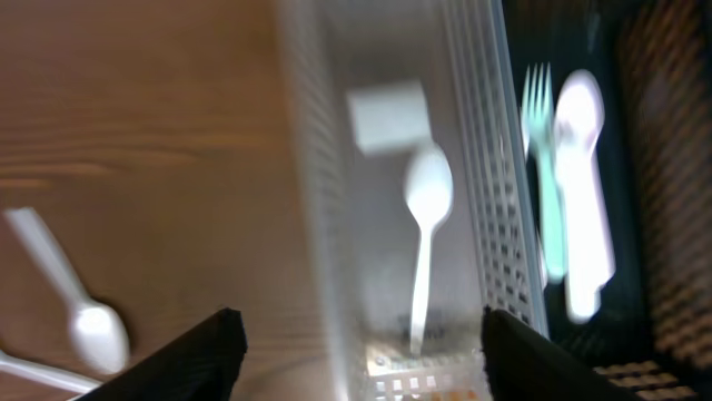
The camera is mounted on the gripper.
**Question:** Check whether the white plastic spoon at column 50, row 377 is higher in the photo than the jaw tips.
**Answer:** No.

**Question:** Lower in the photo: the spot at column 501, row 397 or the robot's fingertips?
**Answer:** The spot at column 501, row 397.

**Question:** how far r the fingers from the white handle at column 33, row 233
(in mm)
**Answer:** About 370 millimeters.

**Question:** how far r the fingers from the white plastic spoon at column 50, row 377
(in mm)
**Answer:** About 376 millimeters.

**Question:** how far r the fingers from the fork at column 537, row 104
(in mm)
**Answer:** About 271 millimeters.

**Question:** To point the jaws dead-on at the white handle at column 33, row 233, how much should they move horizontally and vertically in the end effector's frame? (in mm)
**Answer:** Left 293 millimeters, then down 95 millimeters.

